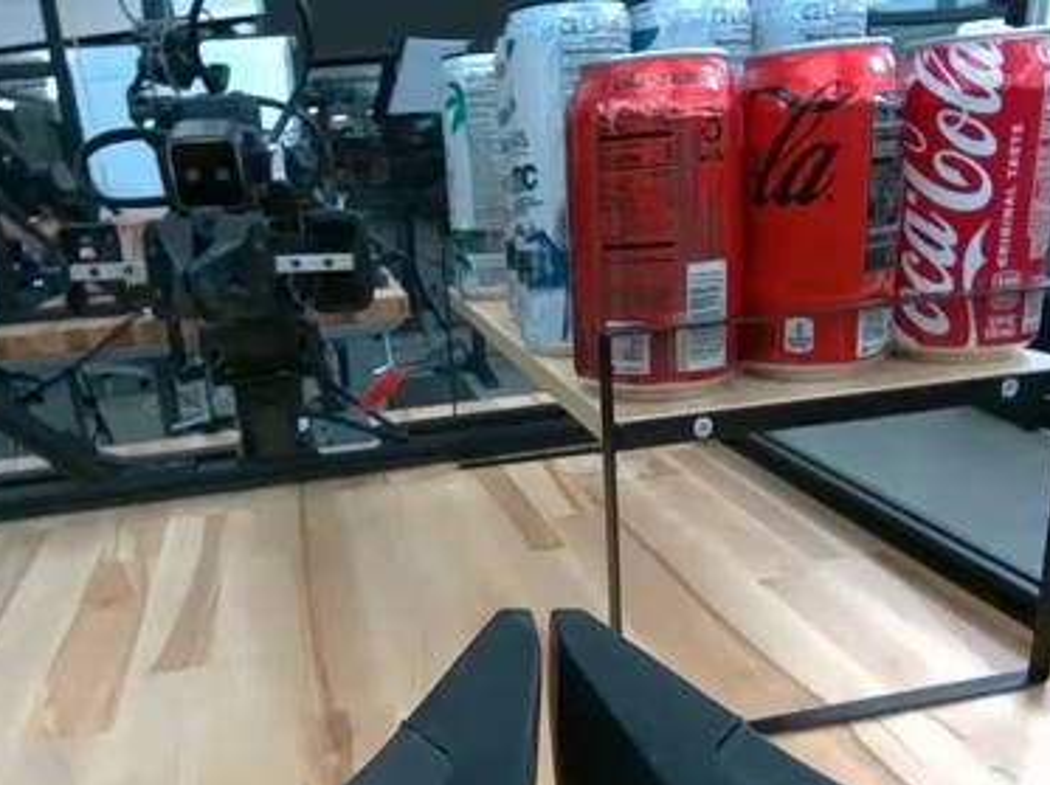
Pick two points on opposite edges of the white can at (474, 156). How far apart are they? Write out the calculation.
True span: about 15.1 cm
Endpoints: (468, 57), (483, 293)
Span in the image = sqrt((483 - 468)^2 + (293 - 57)^2) = 236 px
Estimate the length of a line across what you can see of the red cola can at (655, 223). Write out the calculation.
True span: about 6.4 cm
Endpoints: (572, 223), (738, 223)
Span in the image = 738 - 572 = 166 px
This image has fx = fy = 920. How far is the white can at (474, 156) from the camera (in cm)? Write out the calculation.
Distance from the camera = focal length * true span / span in the image = 920 * 15.1 / 236 = 58.9 cm
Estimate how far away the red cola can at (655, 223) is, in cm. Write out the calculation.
Distance from the camera = focal length * true span / span in the image = 920 * 6.4 / 166 = 35.5 cm
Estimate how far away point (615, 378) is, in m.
0.360
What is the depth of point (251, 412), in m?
0.749
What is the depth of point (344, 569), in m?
0.599
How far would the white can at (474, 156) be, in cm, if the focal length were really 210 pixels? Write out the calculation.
Distance from the camera = focal length * true span / span in the image = 210 * 15.1 / 236 = 13.4 cm
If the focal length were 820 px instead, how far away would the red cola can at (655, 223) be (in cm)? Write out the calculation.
Distance from the camera = focal length * true span / span in the image = 820 * 6.4 / 166 = 31.6 cm
